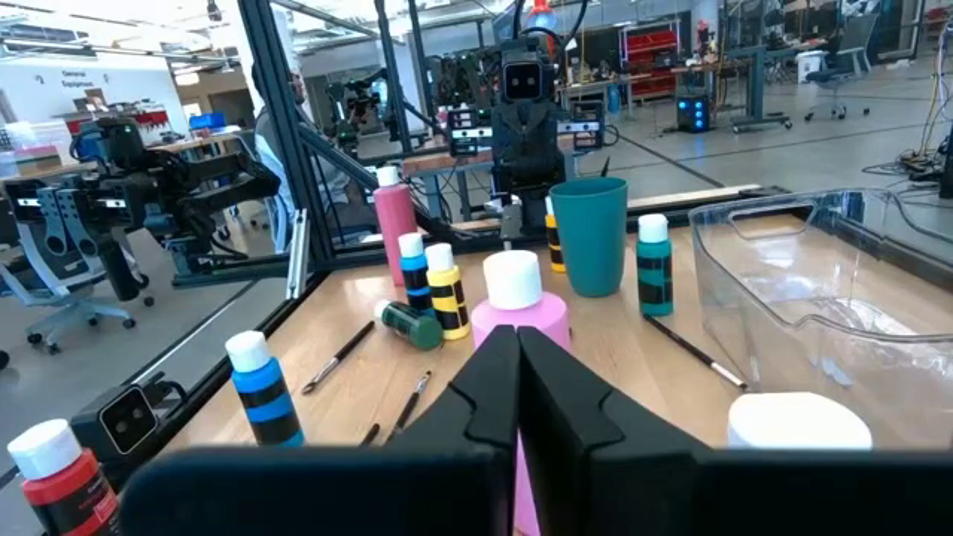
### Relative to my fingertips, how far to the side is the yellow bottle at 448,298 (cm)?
Best guess: 4 cm to the left.

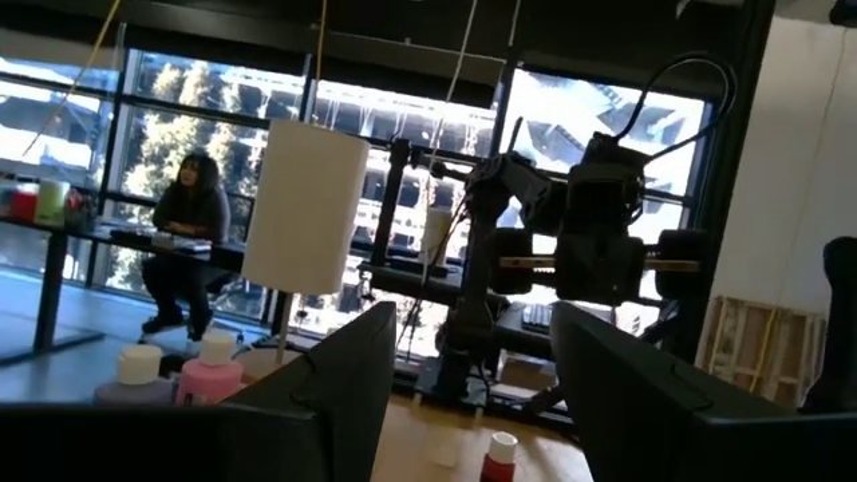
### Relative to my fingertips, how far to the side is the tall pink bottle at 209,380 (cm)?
Best guess: 20 cm to the left.

